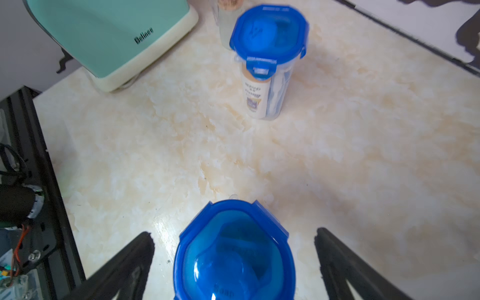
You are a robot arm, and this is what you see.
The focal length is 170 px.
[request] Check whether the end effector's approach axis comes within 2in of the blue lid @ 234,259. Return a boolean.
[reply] true
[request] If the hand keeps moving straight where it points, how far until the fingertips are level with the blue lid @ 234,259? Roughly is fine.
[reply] 0.01m
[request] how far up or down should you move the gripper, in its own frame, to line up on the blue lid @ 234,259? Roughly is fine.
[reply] down: 0.03m
